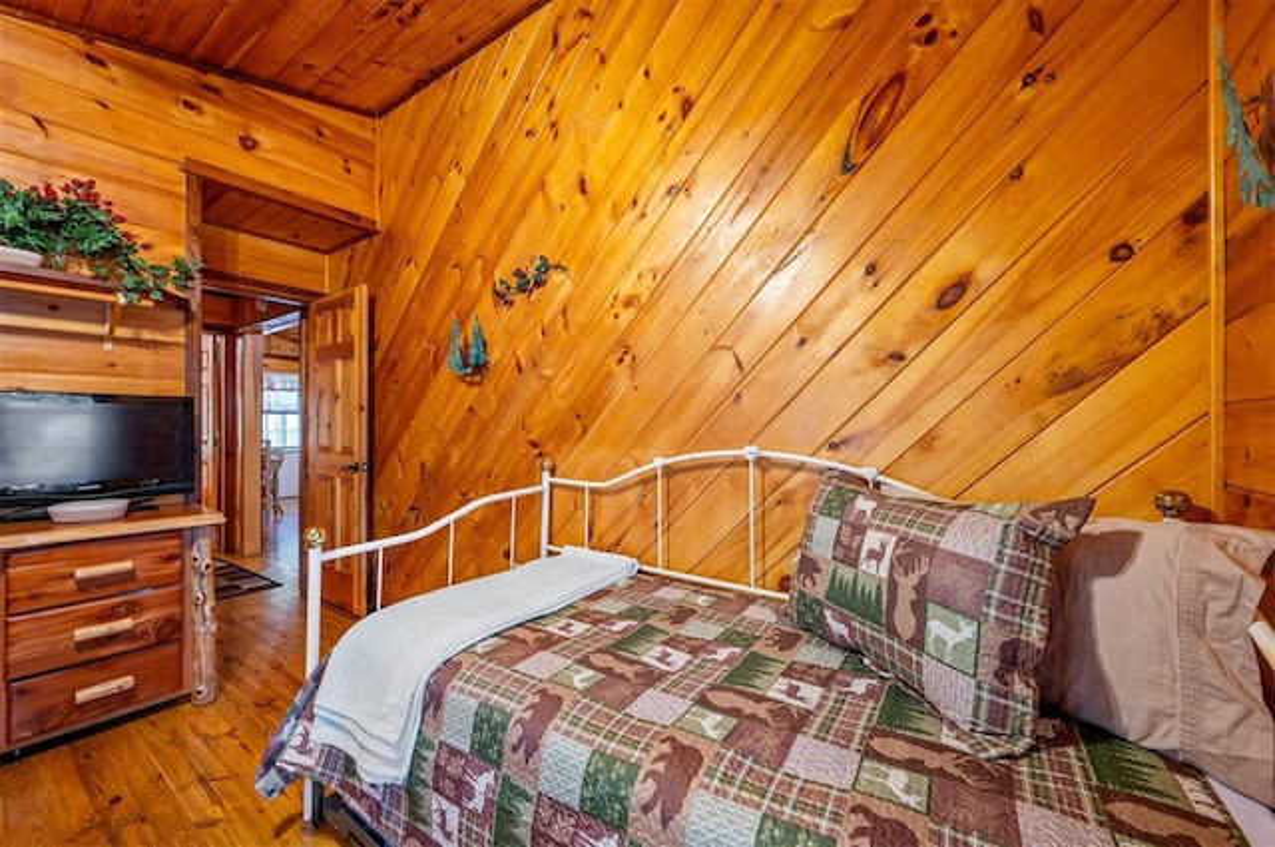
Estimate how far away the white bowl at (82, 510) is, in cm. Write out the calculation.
Endpoints: (47, 514), (128, 508)
Actual size ≈ 27.5 cm
Size in pixels = √((128 − 47)² + (514 − 508)²) = 81 px
Focal length ≈ 540 px
Depth = focal length × actual size ÷ size in pixels = 540 × 27.5 ÷ 81 = 183.3 cm
